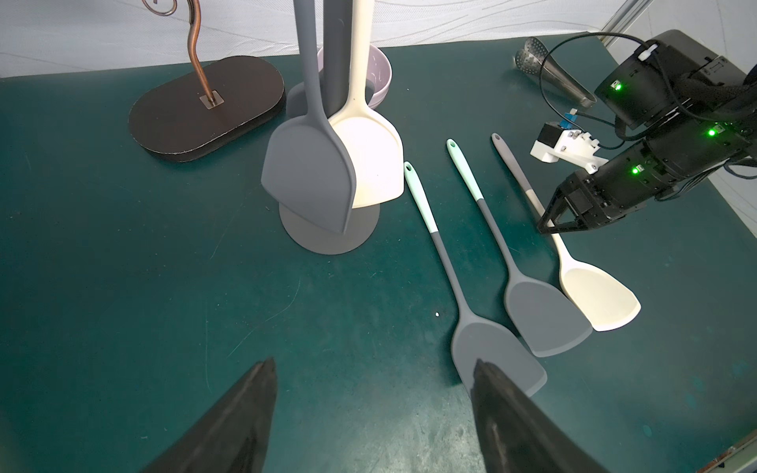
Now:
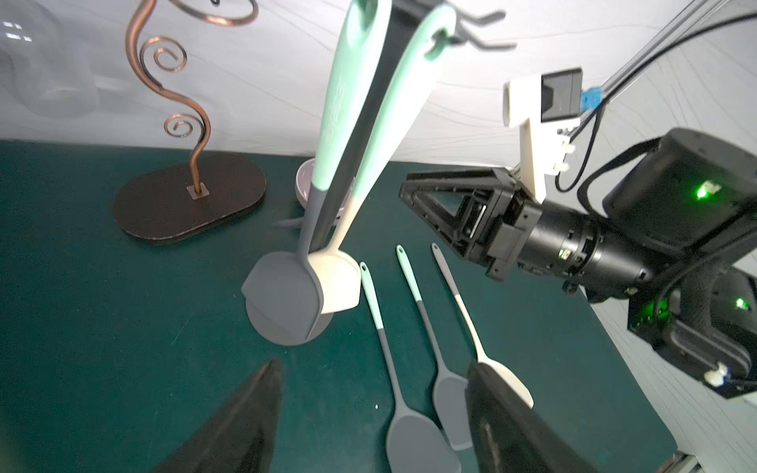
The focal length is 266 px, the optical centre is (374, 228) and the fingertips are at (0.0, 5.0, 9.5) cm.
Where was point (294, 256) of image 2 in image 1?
[308, 118]
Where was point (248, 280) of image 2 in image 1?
[265, 167]
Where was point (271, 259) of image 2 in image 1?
[283, 131]
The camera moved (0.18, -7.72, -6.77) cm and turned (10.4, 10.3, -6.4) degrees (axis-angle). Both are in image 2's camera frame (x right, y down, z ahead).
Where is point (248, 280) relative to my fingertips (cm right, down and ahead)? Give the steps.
In image 1: (265, 167)
Lens distortion: small, but non-square pixels can throw off triangulation
Depth by eye ~ 29.8 cm
Right of the camera ~ -14.1 cm
Down from the camera ~ 5.5 cm
Offset = (right, down, depth) - fingertips = (-14.1, 5.5, 29.8) - (0.0, 5.0, 9.5) = (-14.1, 0.5, 20.3) cm
Between the fingers? no
